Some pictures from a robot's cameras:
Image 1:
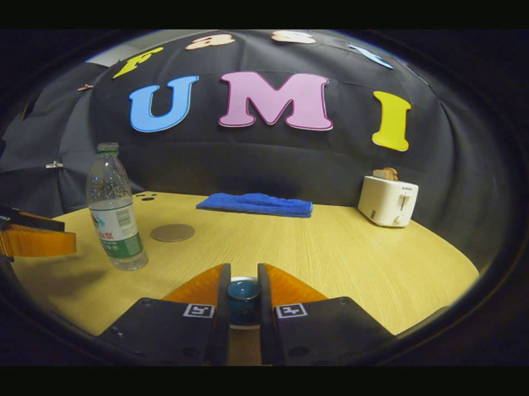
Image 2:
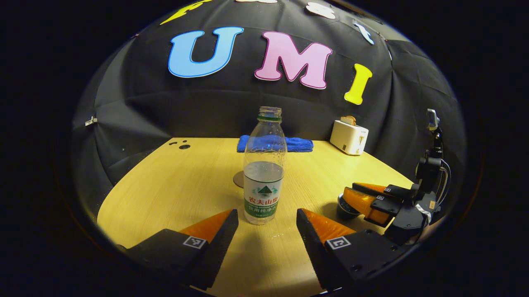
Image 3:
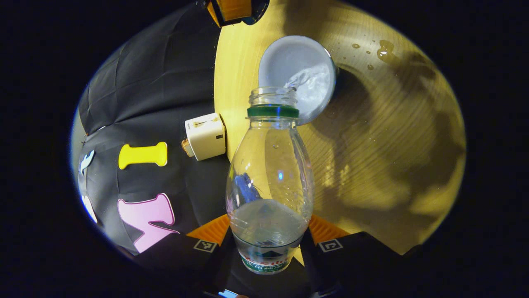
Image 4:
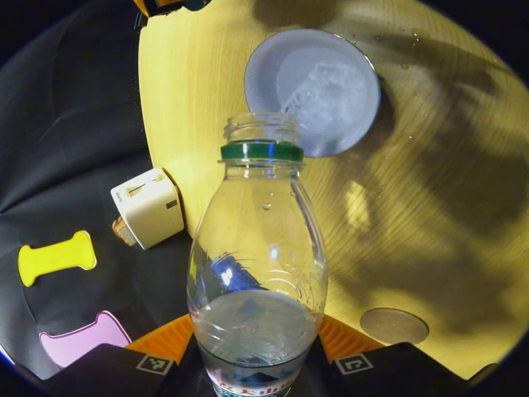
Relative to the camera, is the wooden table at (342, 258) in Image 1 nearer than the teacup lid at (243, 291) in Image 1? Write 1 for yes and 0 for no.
0
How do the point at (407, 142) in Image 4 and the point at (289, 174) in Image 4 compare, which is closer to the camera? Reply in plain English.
The point at (289, 174) in Image 4 is nearer the lens.
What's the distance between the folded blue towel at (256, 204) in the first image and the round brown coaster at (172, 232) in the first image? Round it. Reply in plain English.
It's about 30 centimetres.
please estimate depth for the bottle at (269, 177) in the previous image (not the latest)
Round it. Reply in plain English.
About 7 centimetres.
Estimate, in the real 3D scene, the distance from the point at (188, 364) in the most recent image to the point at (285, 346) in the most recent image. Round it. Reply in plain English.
Best guess: 4 centimetres.
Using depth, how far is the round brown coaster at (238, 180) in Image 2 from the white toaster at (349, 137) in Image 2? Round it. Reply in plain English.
Straight line: 57 centimetres.
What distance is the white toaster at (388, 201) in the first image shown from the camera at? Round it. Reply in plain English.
Roughly 43 centimetres from the viewpoint.
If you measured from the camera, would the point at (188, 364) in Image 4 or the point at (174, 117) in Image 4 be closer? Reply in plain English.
The point at (188, 364) in Image 4 is the nearer one.
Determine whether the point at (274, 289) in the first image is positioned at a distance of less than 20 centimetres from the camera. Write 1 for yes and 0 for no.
1
